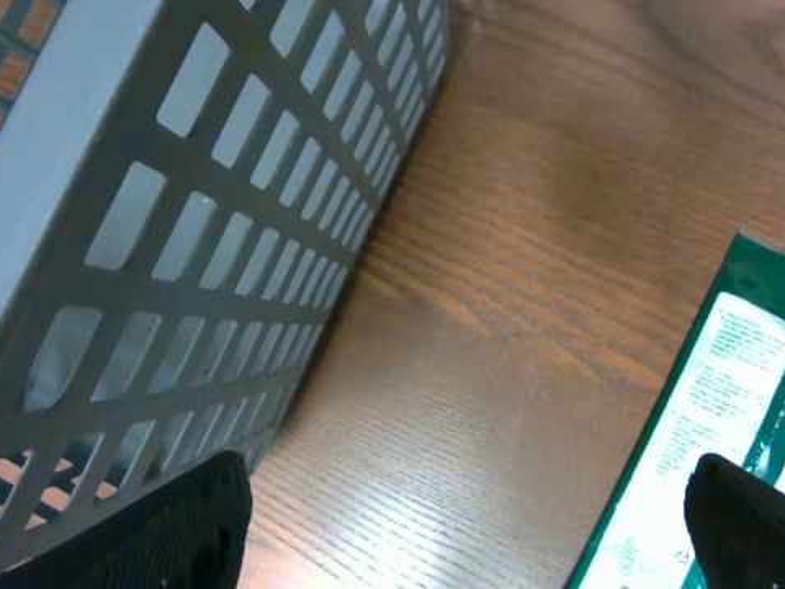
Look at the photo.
Approach-axis distance from fingertips to the grey basket at (162, 218), please. (Unit: mm)
56 millimetres.
pointing at the grey basket at (162, 218): required horizontal and vertical move
(Unit: mm)
74 millimetres left / 31 millimetres up.
